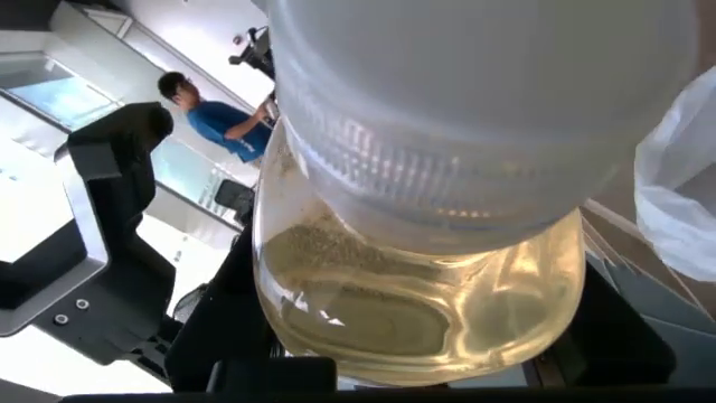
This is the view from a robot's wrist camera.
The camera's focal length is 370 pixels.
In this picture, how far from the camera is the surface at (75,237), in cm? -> 24.7 cm
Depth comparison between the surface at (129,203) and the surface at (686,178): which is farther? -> The surface at (686,178)
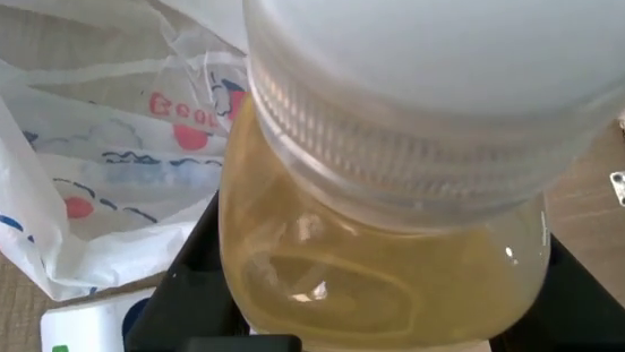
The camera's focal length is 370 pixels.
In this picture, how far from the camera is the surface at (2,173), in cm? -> 13.1 cm
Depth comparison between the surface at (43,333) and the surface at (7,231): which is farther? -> The surface at (43,333)
